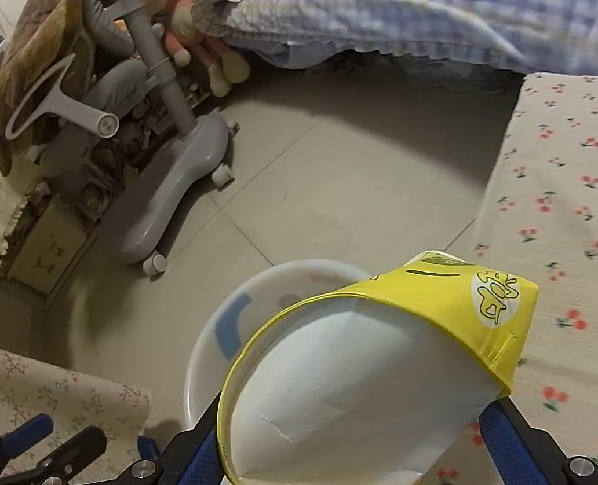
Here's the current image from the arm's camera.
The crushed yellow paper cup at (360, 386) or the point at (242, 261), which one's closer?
Measured from the camera, the closer of the point at (242, 261) and the crushed yellow paper cup at (360, 386) is the crushed yellow paper cup at (360, 386).
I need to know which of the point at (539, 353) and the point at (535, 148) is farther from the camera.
Of the pair the point at (539, 353) and the point at (535, 148), the one farther out is the point at (535, 148).
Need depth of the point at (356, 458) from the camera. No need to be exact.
The distance between the lens and the point at (356, 458) is 9 centimetres.
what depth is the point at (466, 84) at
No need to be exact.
The point at (466, 84) appears at a camera distance of 78 centimetres.
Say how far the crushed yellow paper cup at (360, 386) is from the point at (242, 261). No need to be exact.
The direct distance between the crushed yellow paper cup at (360, 386) and the point at (242, 261) works out to 73 centimetres.
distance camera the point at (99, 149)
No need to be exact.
The camera depth at the point at (99, 149) is 134 centimetres.
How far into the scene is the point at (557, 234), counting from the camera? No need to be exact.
In camera coordinates, the point at (557, 234) has a depth of 18 centimetres.
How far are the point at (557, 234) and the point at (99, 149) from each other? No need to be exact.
The distance from the point at (557, 234) to the point at (99, 149) is 160 centimetres.
